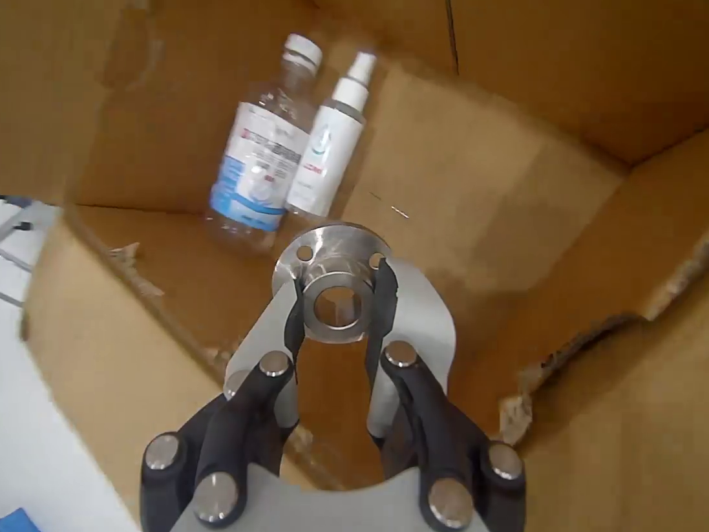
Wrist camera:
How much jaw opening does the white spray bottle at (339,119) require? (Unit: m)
0.037

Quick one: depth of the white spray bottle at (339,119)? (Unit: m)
0.243

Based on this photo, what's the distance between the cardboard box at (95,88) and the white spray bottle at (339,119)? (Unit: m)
0.164

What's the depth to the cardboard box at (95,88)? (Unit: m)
0.185

